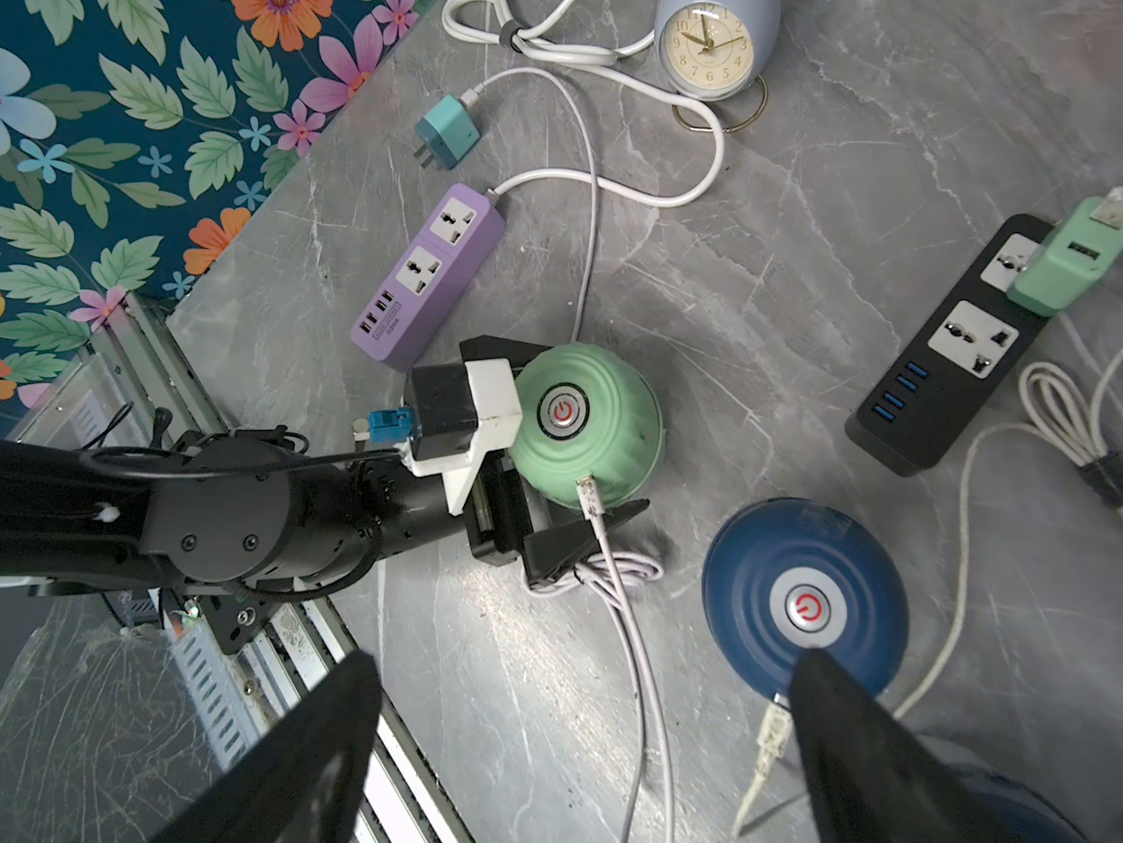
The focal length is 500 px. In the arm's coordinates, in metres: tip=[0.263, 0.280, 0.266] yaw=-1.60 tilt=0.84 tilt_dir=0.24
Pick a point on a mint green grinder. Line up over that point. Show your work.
Mint green grinder: at (594, 428)
Going straight down, the gripper lands at: (684, 611)
Error right in the image: about -0.033 m
Error up in the image: about 0.090 m
Image right, in the arm's axes = (cos(yaw), sin(yaw)) = (cos(-1.60), sin(-1.60)) = (-0.029, -1.000)
Image up, in the arm's axes = (-sin(yaw), cos(yaw)) = (1.000, -0.029)
Move = error right * image right + error up * image up = -0.033 * (-0.029, -1.000) + 0.090 * (1.000, -0.029) = (0.091, 0.030) m
New position = tip + move = (0.263, 0.280) + (0.091, 0.030) = (0.354, 0.310) m
Distance to move = sqrt(0.091^2 + 0.030^2) = 0.096 m
Lined up to begin with (within 0.02 m)? 0.096 >= 0.02, so no
